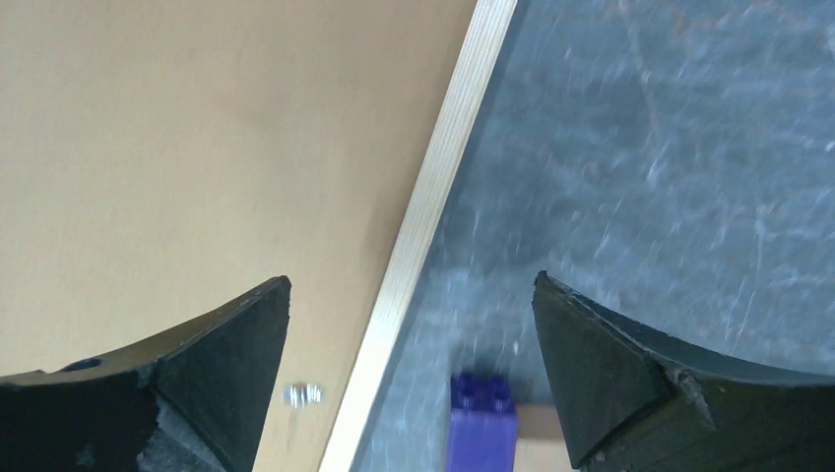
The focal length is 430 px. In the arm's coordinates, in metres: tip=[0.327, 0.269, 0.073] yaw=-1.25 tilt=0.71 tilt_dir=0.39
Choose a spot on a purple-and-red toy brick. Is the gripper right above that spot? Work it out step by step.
Purple-and-red toy brick: pixel (482, 407)
Where the gripper would land: (418, 252)
Offset right in the picture: about 0.031 m
Offset up in the picture: about -0.074 m
Picture right, in the arm's axes = (cos(yaw), sin(yaw)) = (cos(-1.25), sin(-1.25)) = (0.315, -0.949)
Picture up, in the arm's axes = (-sin(yaw), cos(yaw)) = (0.949, 0.315)
Move = offset right * picture right + offset up * picture up = 0.031 * (0.315, -0.949) + (-0.074) * (0.949, 0.315) = (-0.060, -0.053) m
Target = tip + move = (0.327, 0.269) + (-0.060, -0.053) = (0.267, 0.216) m
Distance to move = sqrt((-0.060)^2 + (-0.053)^2) = 0.080 m
Lined up (within 0.02 m)? 0.080 >= 0.02, so no
